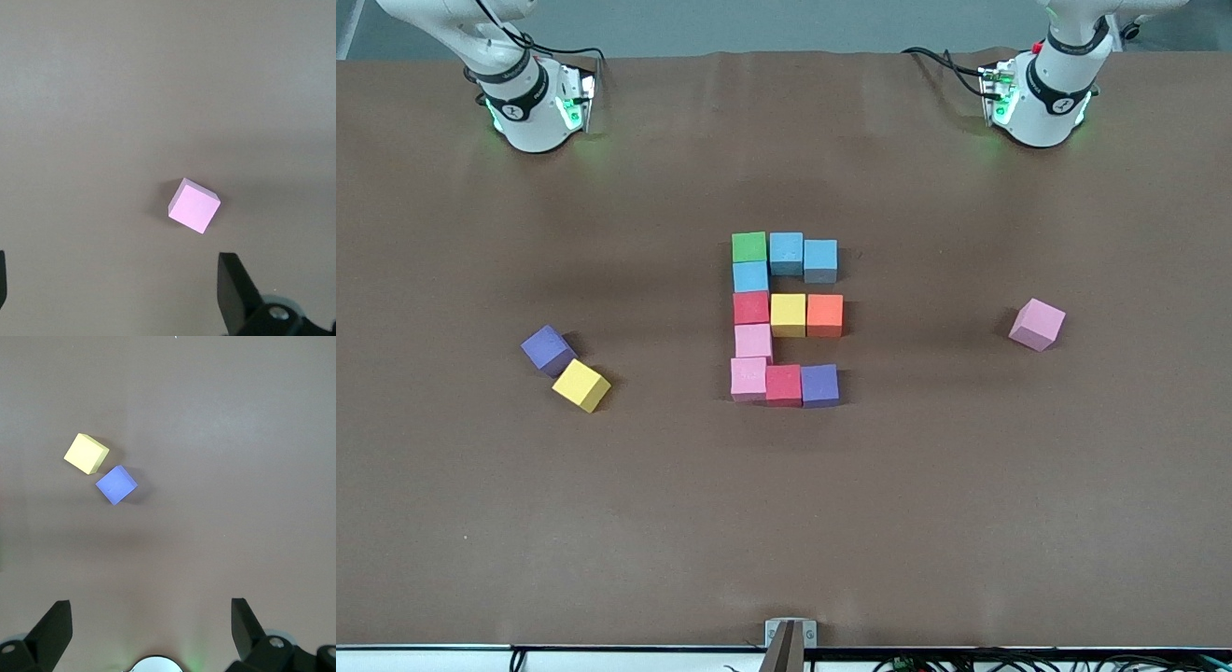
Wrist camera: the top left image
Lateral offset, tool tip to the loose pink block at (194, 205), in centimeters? 10.7 right
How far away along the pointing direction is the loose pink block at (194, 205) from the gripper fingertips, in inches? 16.1
